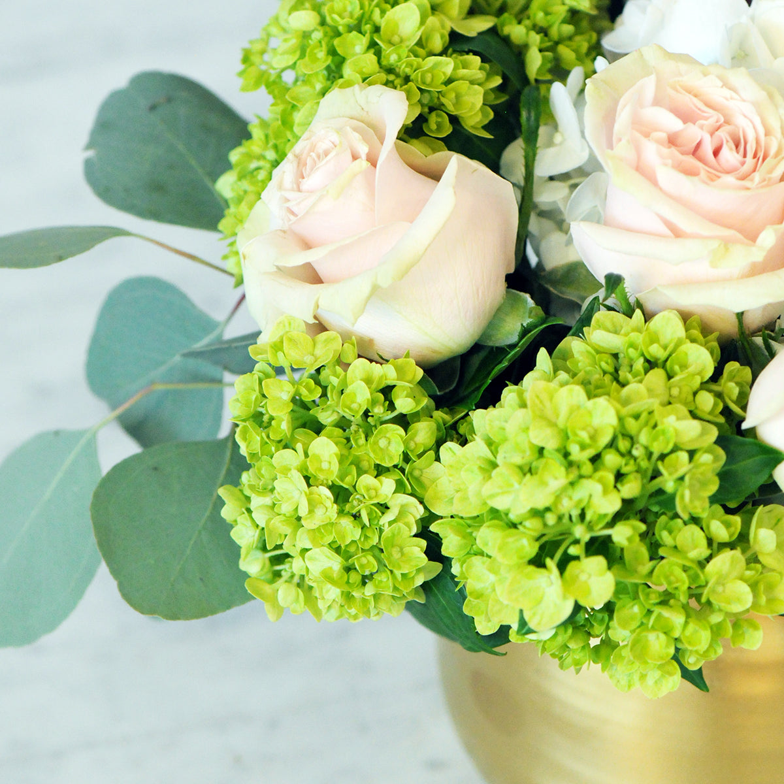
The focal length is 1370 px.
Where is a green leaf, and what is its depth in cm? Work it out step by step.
Location: (172, 528)
Opposite edges: (164, 443), (179, 619)
Span in the image = √((179 − 164)² + (619 − 443)²) = 177 px
Actual span ≈ 4.9 cm
Depth = focal length × actual span ÷ span in the image = 1370 × 4.9 ÷ 177 = 37.9 cm
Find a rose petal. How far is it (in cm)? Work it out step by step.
Location: (440, 291)
Opposite edges: (387, 356), (506, 183)
Span in the image = √((506 − 387)² + (356 − 183)²) = 210 px
Actual span ≈ 5.0 cm
Depth = focal length × actual span ÷ span in the image = 1370 × 5.0 ÷ 210 = 32.6 cm
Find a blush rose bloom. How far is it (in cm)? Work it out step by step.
Location: (379, 236)
Opposite edges: (273, 177), (501, 302)
Span in the image = √((501 − 273)² + (302 − 177)²) = 260 px
Actual span ≈ 6.1 cm
Depth = focal length × actual span ÷ span in the image = 1370 × 6.1 ÷ 260 = 32.1 cm
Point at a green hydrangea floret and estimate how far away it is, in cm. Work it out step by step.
Location: (332, 477)
Opposite edges: (321, 334), (342, 616)
Span in the image = √((342 − 321)² + (616 − 334)²) = 283 px
Actual span ≈ 6.5 cm
Depth = focal length × actual span ÷ span in the image = 1370 × 6.5 ÷ 283 = 31.5 cm
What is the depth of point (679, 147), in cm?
30.8
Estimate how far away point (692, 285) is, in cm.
30.1
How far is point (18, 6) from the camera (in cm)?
57.5
